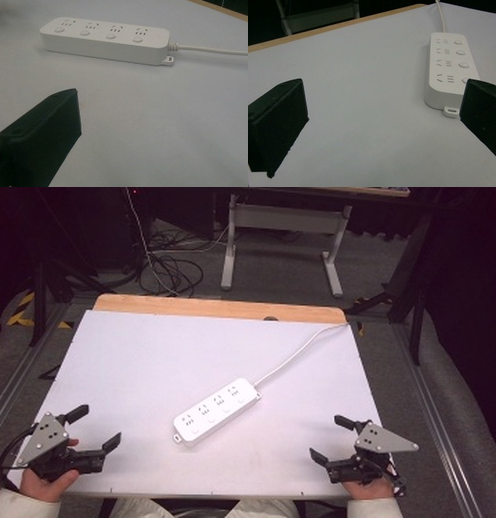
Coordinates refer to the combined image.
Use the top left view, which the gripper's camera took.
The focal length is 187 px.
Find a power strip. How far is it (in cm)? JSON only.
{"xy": [105, 39], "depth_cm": 27.9}
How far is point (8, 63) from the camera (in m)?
0.274
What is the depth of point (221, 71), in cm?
28.8
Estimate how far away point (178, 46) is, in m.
0.297
